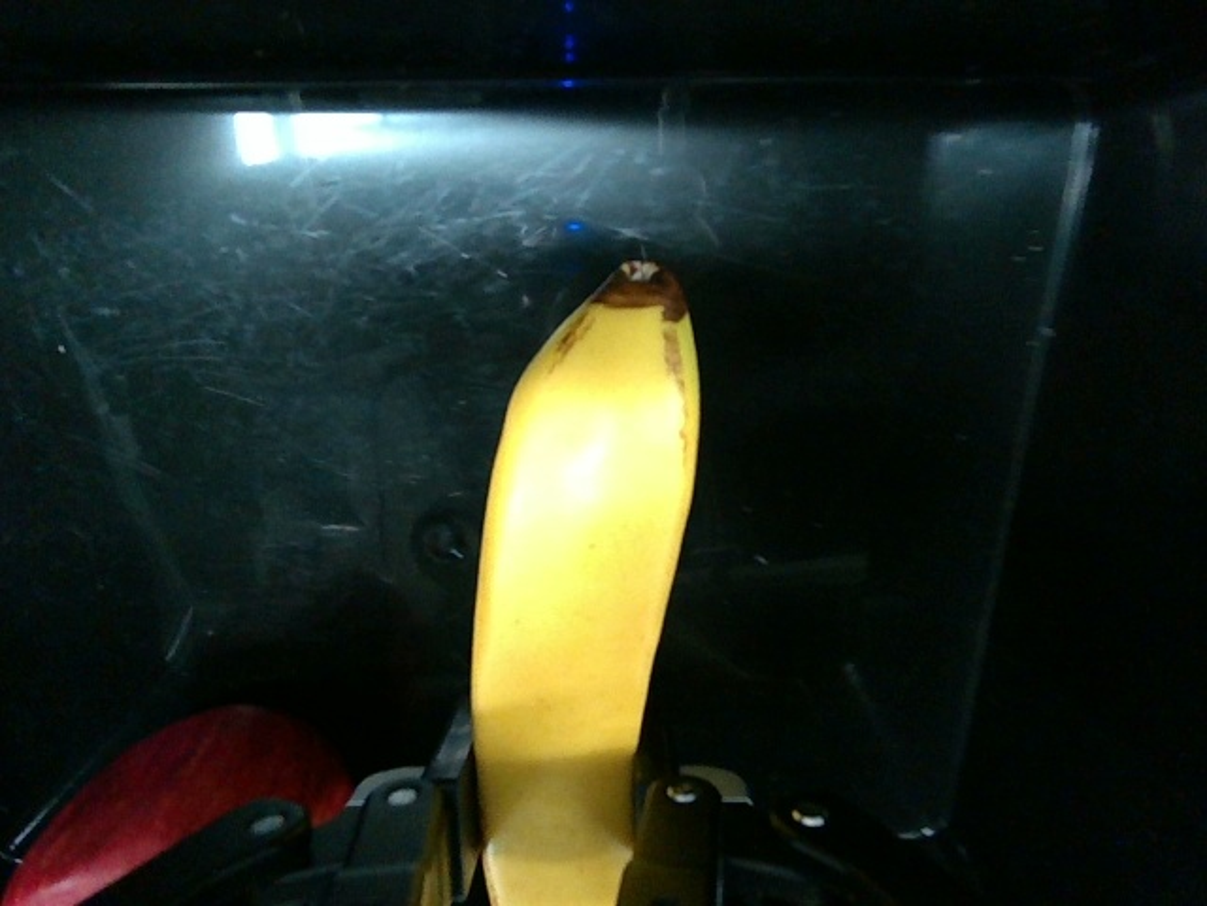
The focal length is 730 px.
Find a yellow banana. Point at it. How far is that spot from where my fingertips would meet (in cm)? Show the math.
Where the fingertips would meet: pixel (563, 737), depth: about 16.4 cm
Yellow banana: pixel (576, 546), depth: about 11.5 cm
Ahead = object depth - fingertip depth = 11.5 - 16.4 = -4.9 cm
Right of the fingertips: about 0.5 cm
Down from the fingertips: about -4.9 cm
Straight-line distance = sqrt(ahead^2 + right^2 + down^2) = sqrt((-4.9)^2 + 0.5^2 + (-4.9)^2) = 6.9 cm
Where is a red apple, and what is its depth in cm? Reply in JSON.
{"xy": [159, 805], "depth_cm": 16.4}
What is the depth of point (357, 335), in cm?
17.2
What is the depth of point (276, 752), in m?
0.184
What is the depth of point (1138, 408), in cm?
15.3
